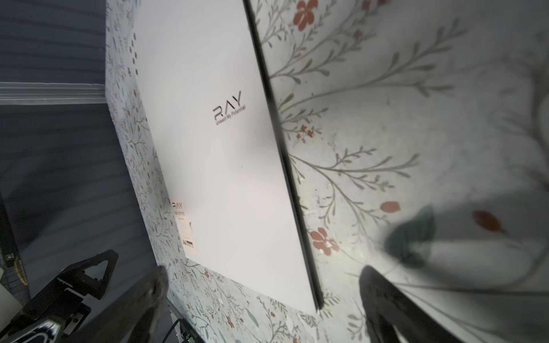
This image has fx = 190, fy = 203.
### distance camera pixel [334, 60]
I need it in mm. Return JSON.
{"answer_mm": 96}

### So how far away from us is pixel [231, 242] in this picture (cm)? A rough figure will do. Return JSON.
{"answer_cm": 21}

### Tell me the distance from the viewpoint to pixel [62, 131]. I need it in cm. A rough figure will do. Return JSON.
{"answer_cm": 63}

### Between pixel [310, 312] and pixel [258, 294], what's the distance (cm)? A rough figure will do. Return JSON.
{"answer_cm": 7}

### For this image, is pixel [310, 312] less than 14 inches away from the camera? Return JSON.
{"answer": true}

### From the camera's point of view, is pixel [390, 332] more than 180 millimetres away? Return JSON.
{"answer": false}

